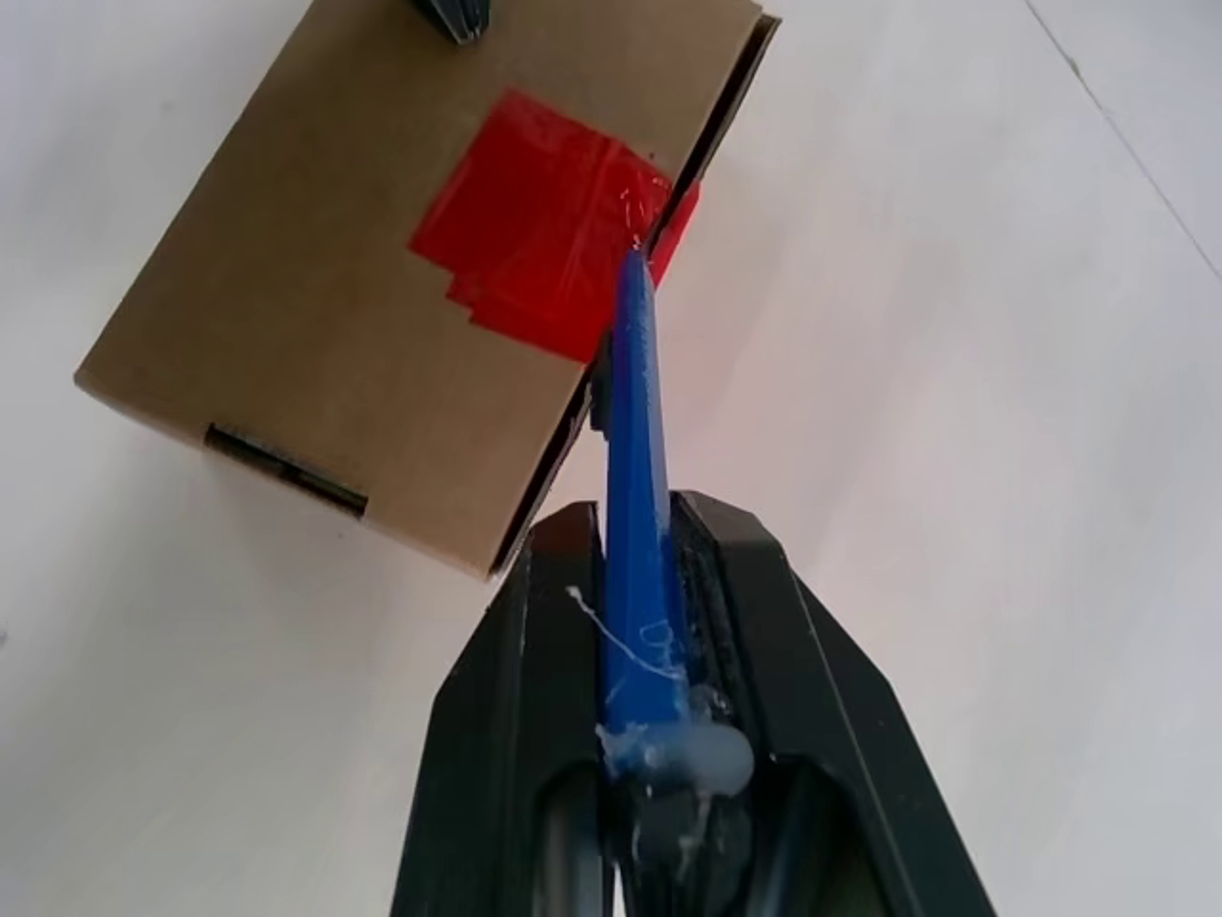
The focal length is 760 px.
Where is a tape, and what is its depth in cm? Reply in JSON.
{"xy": [543, 222], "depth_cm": 14.5}
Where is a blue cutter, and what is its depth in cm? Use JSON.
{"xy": [636, 430], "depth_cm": 9.0}
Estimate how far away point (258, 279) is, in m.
0.136
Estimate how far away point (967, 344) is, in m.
0.232
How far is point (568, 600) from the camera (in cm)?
6.9
